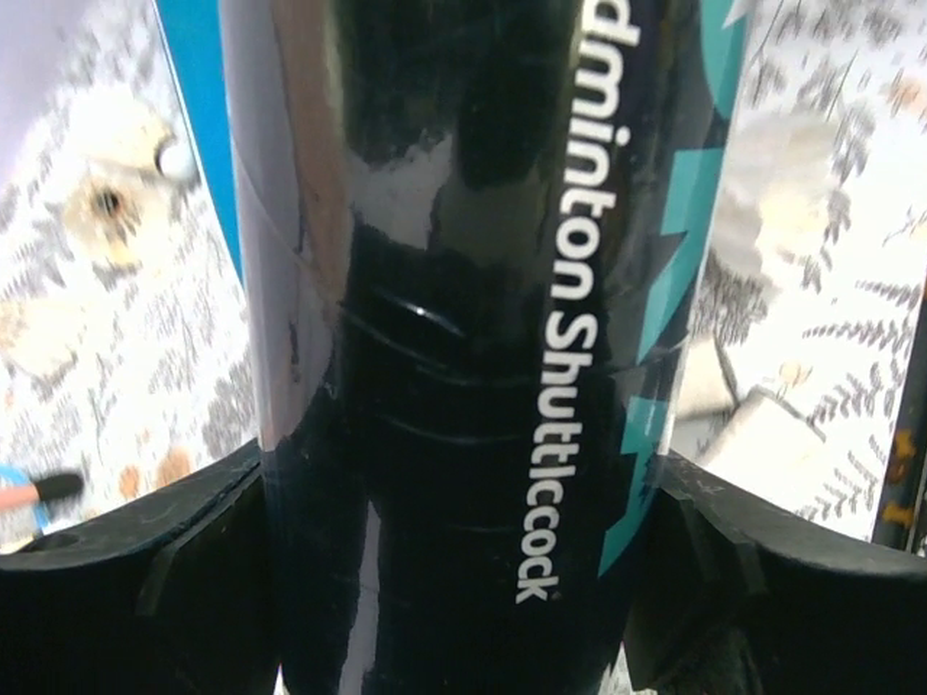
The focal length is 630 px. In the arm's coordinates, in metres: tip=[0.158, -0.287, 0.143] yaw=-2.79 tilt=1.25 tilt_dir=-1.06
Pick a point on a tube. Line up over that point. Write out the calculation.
Tube: at (472, 245)
Spot straight below the gripper: (598, 494)
Gap right in the picture ~ 0.040 m, ignoring height (the point only appears left of the landing spot because of the viewpoint)
Gap up in the picture ~ -0.001 m
Picture right, in the arm's axes = (cos(yaw), sin(yaw)) = (cos(-2.79), sin(-2.79)) = (-0.939, -0.344)
Picture up, in the arm's axes = (-sin(yaw), cos(yaw)) = (0.344, -0.939)
Move = gap right * picture right + gap up * picture up = 0.040 * (-0.939, -0.344) + (-0.001) * (0.344, -0.939) = (-0.038, -0.013) m
Target = tip + move = (0.158, -0.287) + (-0.038, -0.013) = (0.120, -0.300) m
Distance to move = sqrt((-0.038)**2 + (-0.013)**2) = 0.040 m
Lined up before the move (within 0.02 m)? 0.040 >= 0.02, so no
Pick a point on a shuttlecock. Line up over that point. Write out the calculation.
Shuttlecock: at (29, 329)
Spot straight below the gripper: (598, 494)
Gap right in the picture ~ -0.382 m
Gap up in the picture ~ 0.124 m
Picture right, in the arm's axes = (cos(yaw), sin(yaw)) = (cos(-2.79), sin(-2.79)) = (-0.939, -0.344)
Picture up, in the arm's axes = (-sin(yaw), cos(yaw)) = (0.344, -0.939)
Move = gap right * picture right + gap up * picture up = -0.382 * (-0.939, -0.344) + 0.124 * (0.344, -0.939) = (0.401, 0.015) m
Target = tip + move = (0.158, -0.287) + (0.401, 0.015) = (0.559, -0.272) m
Distance to move = sqrt(0.401**2 + 0.015**2) = 0.401 m
Lined up before the move (within 0.02 m)? 0.401 >= 0.02, so no
